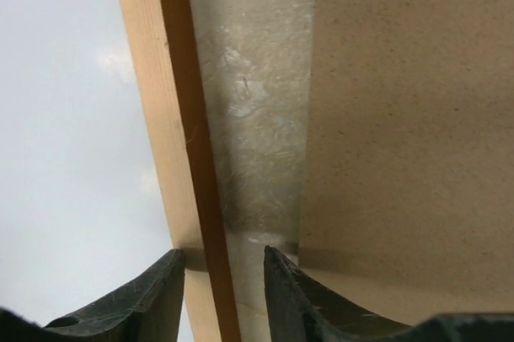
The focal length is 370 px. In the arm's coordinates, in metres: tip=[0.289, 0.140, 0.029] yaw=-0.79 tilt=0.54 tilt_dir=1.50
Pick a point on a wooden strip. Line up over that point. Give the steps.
Wooden strip: at (153, 5)
Where the gripper would land: (235, 238)
Offset right in the image ≈ -0.022 m
Offset up in the image ≈ 0.092 m
Image right, in the arm's axes = (cos(yaw), sin(yaw)) = (cos(-0.79), sin(-0.79)) = (0.704, -0.710)
Image up, in the arm's axes = (-sin(yaw), cos(yaw)) = (0.710, 0.704)
Move = offset right × image right + offset up × image up = -0.022 × (0.704, -0.710) + 0.092 × (0.710, 0.704) = (0.050, 0.080) m
Target = tip + move = (0.289, 0.140) + (0.050, 0.080) = (0.339, 0.220) m
Distance to move = √(0.050² + 0.080²) = 0.094 m
Already lined up (within 0.02 m)? 0.094 ≥ 0.02, so no
